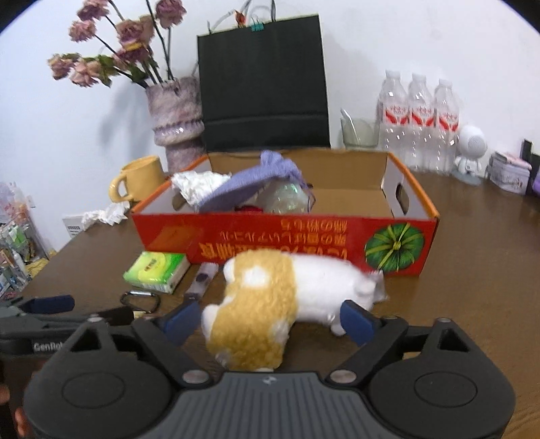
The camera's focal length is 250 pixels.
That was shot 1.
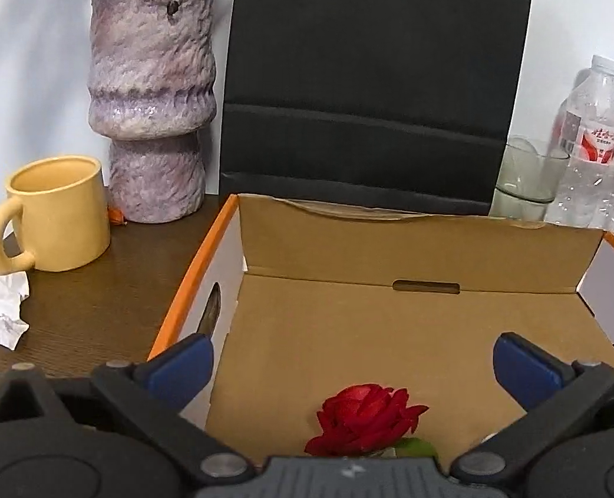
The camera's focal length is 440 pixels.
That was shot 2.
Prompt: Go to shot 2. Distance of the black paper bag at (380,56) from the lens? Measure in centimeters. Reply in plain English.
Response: From where the picture was taken, the black paper bag at (380,56) is about 34.1 centimeters away.

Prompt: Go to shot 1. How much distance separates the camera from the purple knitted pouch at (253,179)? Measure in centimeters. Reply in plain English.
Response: The range from the camera to the purple knitted pouch at (253,179) is 24.6 centimeters.

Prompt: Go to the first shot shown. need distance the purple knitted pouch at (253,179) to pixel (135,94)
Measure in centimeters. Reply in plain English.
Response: The direct distance between the purple knitted pouch at (253,179) and pixel (135,94) works out to 61.5 centimeters.

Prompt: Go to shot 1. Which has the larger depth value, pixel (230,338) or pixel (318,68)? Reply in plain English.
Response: When pixel (230,338) and pixel (318,68) are compared by camera distance, the farther is pixel (318,68).

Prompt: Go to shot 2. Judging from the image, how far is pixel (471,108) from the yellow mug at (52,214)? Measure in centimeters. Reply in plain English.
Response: The real-world distance between pixel (471,108) and the yellow mug at (52,214) is approximately 36.5 centimeters.

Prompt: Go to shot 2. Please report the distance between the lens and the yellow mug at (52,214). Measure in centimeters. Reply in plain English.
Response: The camera sees the yellow mug at (52,214) at a depth of 32.3 centimeters.

